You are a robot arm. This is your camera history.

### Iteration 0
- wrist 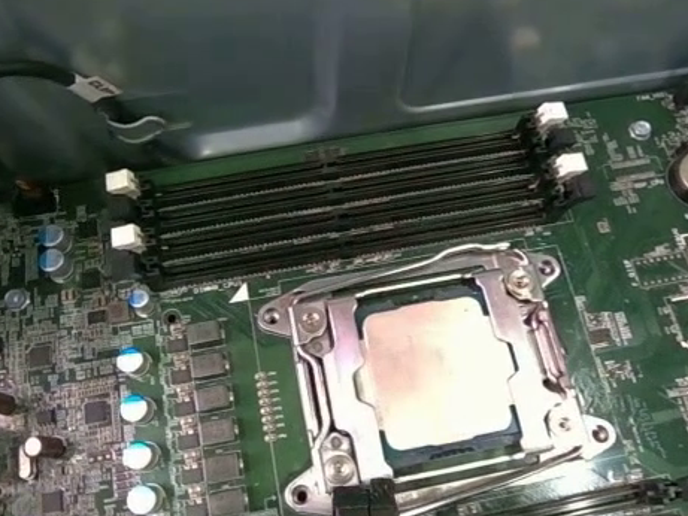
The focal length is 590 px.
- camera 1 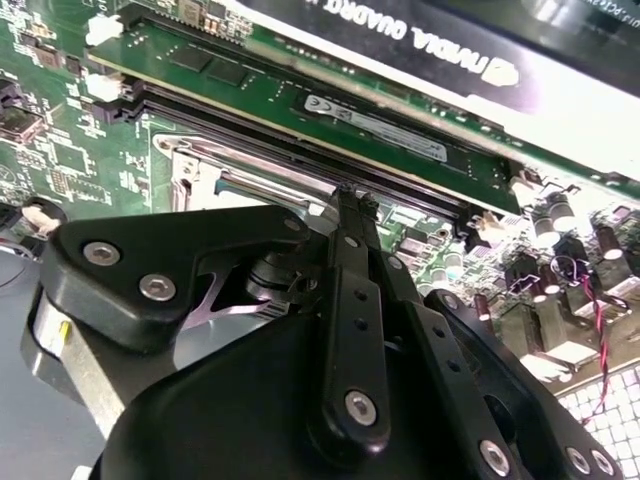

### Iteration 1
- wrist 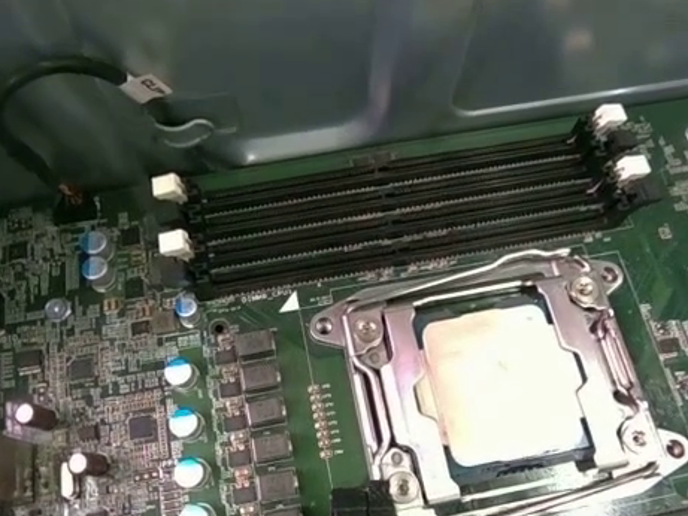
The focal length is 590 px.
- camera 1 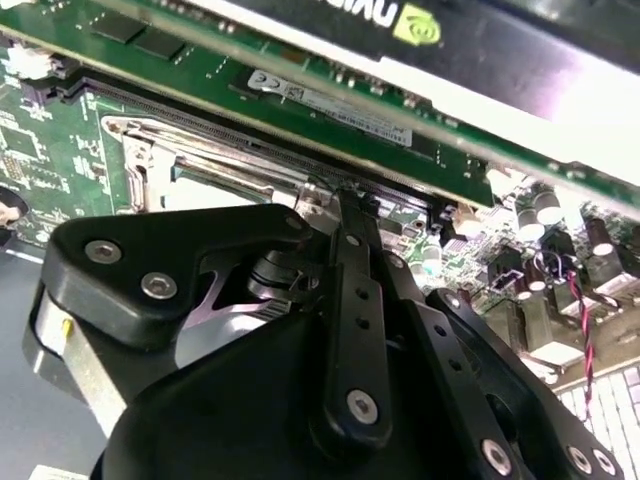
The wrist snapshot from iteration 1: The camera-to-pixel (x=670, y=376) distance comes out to 182 millimetres.
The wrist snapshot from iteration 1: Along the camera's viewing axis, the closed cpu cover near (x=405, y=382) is 172 millimetres out.
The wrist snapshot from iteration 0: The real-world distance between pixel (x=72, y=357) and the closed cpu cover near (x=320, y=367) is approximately 80 millimetres.
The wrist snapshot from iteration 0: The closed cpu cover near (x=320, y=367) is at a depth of 182 millimetres.
